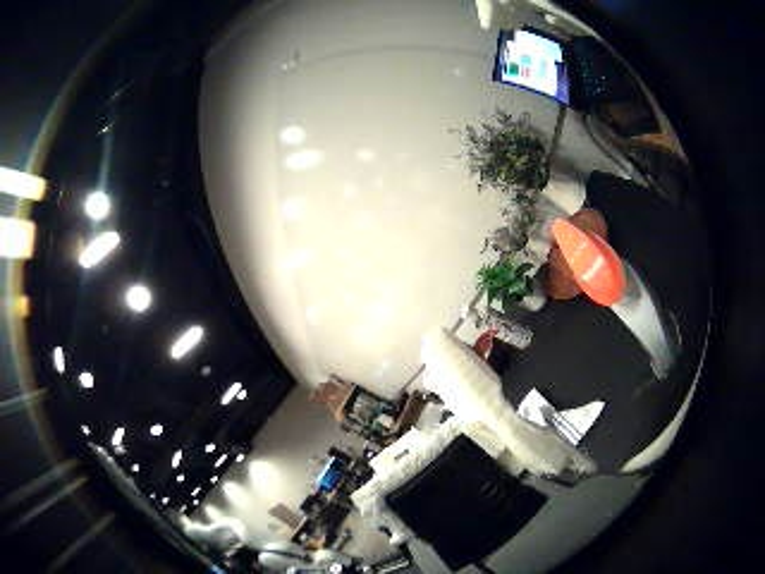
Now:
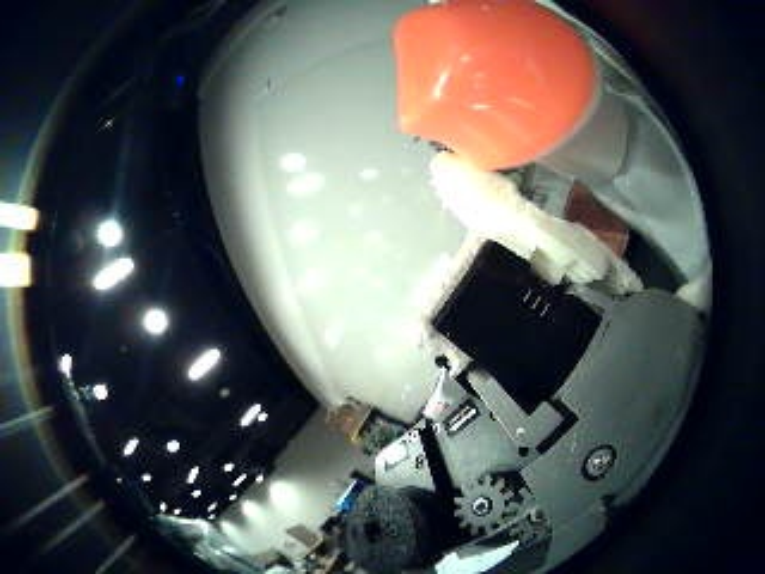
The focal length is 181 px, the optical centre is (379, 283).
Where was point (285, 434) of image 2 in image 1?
[263, 412]
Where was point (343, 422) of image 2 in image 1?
[326, 400]
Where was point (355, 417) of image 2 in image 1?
[338, 395]
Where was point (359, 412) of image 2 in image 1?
[342, 390]
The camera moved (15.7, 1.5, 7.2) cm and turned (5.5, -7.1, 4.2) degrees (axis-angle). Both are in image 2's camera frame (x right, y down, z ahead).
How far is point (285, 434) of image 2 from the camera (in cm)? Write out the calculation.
Match in image 1: (263, 412)
Lens distortion: too large to triangulate
Depth by eye ≈ 430.1 cm
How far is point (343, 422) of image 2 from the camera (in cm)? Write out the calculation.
Match in image 1: (326, 400)
Lens distortion: too large to triangulate
Depth by eye ≈ 200.8 cm
